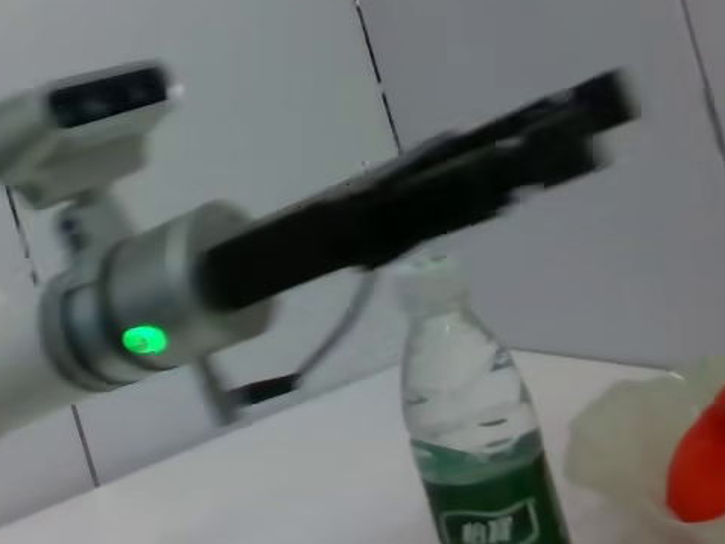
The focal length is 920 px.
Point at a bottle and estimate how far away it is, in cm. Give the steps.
Location: (470, 414)
Edges: (407, 426), (527, 394)
Span in the image = sqrt((527 - 407)**2 + (426 - 394)**2) = 124 px
Real span ~ 5.7 cm
Depth = focal length * real span / span in the image = 920 * 5.7 / 124 = 42.3 cm
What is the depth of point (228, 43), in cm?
94.6
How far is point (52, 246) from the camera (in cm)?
88.1
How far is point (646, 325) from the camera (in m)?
0.736
